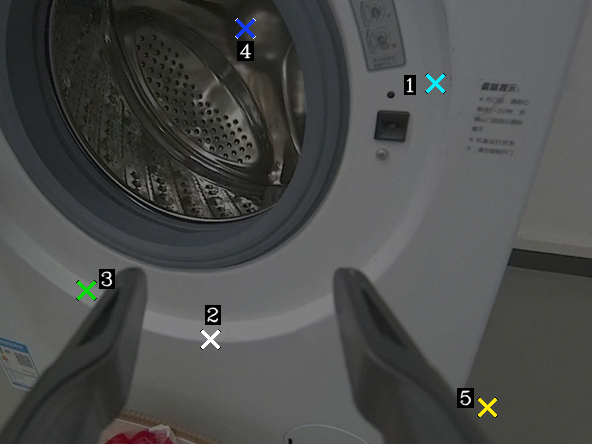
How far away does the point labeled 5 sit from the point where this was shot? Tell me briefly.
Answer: Approximately 735 mm.
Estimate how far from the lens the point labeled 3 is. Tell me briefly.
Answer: The camera is 531 mm from the point labeled 3.
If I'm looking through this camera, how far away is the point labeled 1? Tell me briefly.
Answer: That's 342 mm.
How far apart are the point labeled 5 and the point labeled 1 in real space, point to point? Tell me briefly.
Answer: It's about 575 mm.
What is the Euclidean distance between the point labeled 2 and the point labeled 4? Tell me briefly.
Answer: I get 478 mm.
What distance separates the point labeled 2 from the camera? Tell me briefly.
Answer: Somewhere near 501 mm.
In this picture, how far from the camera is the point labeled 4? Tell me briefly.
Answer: The depth is 732 mm.
